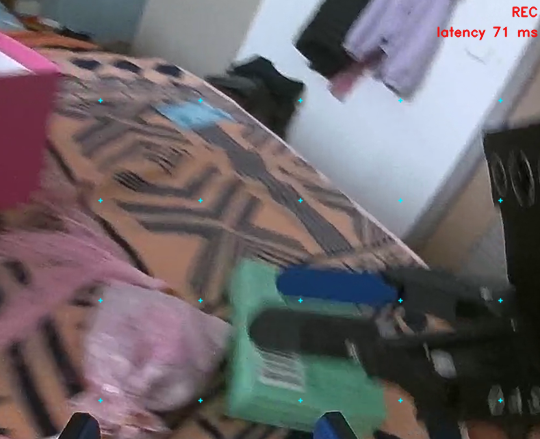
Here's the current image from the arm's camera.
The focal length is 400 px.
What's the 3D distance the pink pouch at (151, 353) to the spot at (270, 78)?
Roughly 167 cm.
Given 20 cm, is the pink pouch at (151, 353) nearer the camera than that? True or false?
True.
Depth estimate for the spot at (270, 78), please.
Roughly 170 cm.
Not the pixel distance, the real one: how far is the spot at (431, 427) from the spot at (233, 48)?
Roughly 198 cm.
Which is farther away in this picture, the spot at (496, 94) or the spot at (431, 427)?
The spot at (496, 94).
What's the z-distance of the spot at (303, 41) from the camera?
Roughly 157 cm.
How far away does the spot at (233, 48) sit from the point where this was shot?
Roughly 191 cm.
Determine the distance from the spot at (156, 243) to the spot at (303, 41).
Roughly 152 cm.
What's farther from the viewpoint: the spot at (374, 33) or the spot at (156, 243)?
The spot at (374, 33).
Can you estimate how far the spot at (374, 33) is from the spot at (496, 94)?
Roughly 48 cm.
